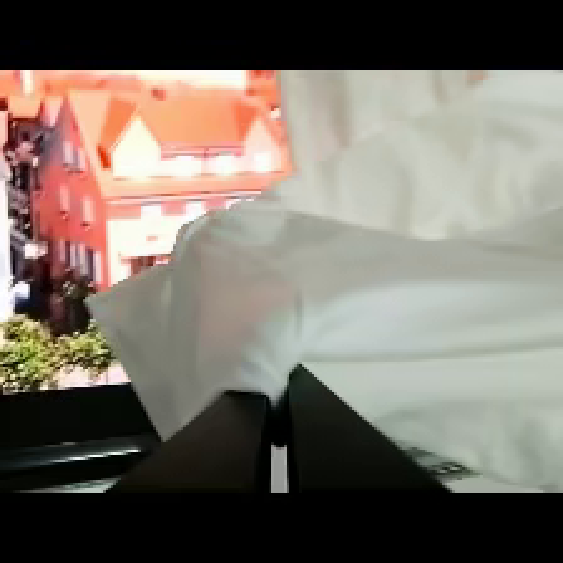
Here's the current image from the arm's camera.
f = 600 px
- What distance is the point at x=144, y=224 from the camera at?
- 39.1 cm
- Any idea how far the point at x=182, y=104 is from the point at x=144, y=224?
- 8.5 cm
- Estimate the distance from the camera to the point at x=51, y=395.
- 37.1 cm
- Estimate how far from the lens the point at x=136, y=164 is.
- 38.9 cm
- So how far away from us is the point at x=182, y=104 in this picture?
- 40.0 cm
